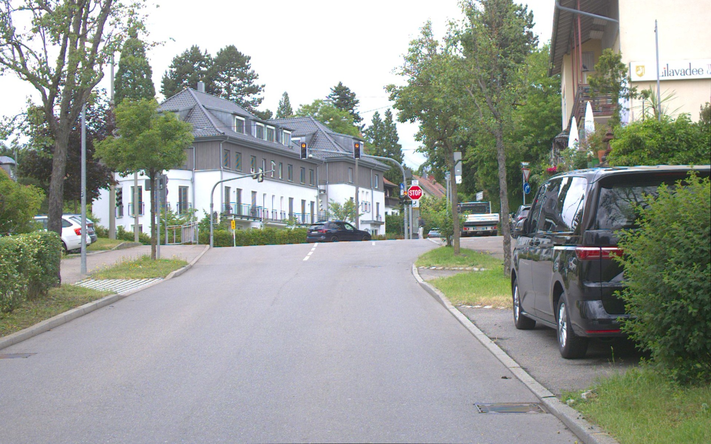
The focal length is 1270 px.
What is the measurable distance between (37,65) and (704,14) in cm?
2495

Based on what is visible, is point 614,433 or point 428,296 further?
point 428,296

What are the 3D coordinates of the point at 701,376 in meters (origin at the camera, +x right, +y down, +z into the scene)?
(2.54, 1.15, 9.24)

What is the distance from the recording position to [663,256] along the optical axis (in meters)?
9.25

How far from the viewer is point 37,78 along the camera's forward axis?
21723 millimetres

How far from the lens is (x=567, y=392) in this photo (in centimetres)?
1055

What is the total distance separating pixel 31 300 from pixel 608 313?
10751 mm

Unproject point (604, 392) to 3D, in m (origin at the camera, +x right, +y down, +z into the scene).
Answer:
(1.93, 1.33, 9.73)

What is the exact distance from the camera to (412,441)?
8.48m

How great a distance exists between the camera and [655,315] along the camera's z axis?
915cm

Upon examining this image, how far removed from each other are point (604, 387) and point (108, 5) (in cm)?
1447

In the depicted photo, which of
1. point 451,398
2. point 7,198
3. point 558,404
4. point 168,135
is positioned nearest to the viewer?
point 558,404

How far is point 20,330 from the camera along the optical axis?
1680 centimetres

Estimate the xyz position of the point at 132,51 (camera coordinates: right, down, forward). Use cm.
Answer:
(-374, -281, 2154)

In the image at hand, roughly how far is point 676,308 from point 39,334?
9.52m

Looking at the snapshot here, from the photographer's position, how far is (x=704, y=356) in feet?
29.7

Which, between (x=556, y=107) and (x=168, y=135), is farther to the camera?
(x=556, y=107)

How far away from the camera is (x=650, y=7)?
40.1m

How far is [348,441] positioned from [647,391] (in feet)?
7.79

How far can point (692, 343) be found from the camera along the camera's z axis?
9066 mm

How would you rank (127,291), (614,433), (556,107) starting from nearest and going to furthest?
1. (614,433)
2. (127,291)
3. (556,107)

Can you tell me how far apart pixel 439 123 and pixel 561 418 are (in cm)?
2375

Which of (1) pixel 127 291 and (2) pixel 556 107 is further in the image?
(2) pixel 556 107
